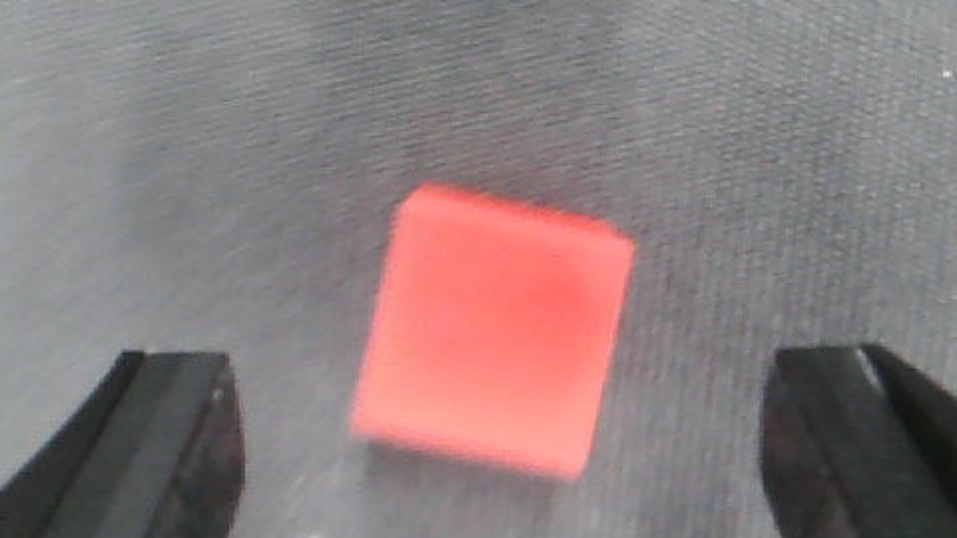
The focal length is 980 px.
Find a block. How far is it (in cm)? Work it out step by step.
Pixel: (501, 291)
Edge pixels: (377, 305), (611, 358)
Apparent size = sqrt((611 - 377)^2 + (358 - 305)^2) = 240 px
True size ≈ 3.6 cm
Distance = focal length * true size / apparent size = 980 * 3.6 / 240 = 14.7 cm
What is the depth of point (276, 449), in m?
0.17
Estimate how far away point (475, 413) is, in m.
0.15
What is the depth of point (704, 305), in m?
0.17
